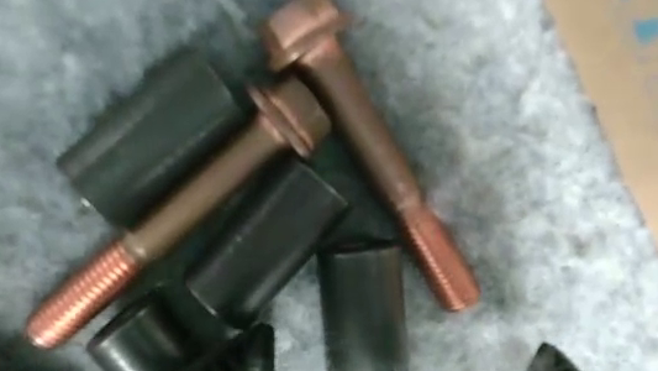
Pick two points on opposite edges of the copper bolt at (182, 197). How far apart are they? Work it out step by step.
Real size ≈ 6.9 cm
Opposite edges: (38, 308), (314, 97)
Size in pixels = √((314 - 38)² + (308 - 97)²) = 347 px
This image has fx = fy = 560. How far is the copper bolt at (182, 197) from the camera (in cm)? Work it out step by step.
Distance = focal length · real size / size in pixels = 560 · 6.9 / 347 = 11.1 cm
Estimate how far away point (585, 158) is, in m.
0.122
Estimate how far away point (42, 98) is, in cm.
10.9
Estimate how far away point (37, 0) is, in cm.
10.6
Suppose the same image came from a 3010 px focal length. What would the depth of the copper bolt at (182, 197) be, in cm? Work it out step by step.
Distance = focal length · real size / size in pixels = 3010 · 6.9 / 347 = 59.9 cm
